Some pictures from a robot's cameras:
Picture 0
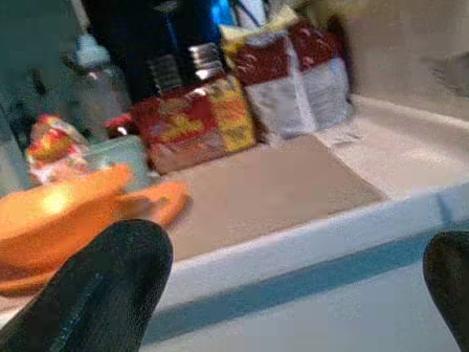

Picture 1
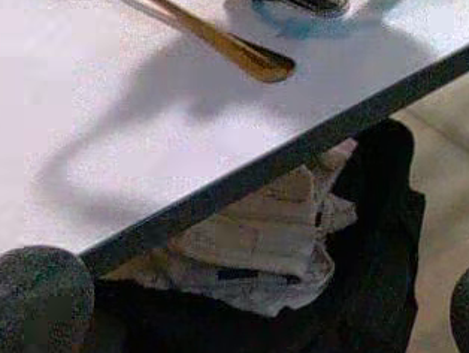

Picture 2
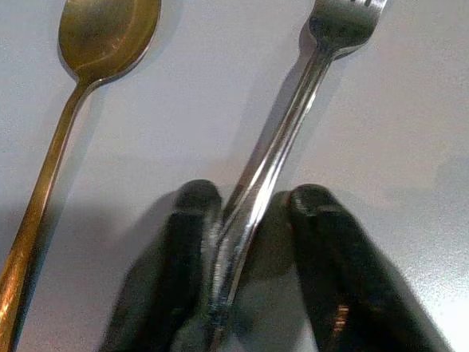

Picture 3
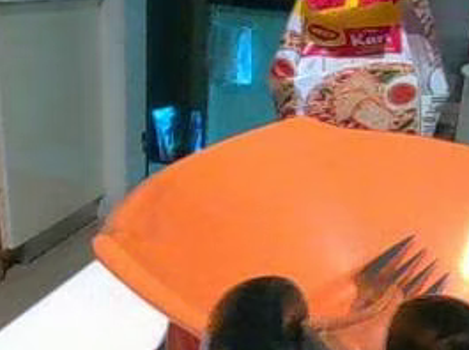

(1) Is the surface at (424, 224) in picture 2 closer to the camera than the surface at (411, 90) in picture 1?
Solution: Yes
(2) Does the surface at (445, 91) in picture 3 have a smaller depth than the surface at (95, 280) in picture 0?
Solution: No
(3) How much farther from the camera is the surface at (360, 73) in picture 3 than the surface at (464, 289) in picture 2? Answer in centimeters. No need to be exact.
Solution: 33cm
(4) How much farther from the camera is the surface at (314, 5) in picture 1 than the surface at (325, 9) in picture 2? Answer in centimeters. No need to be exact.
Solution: 18cm
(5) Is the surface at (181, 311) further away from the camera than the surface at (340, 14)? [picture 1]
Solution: Yes
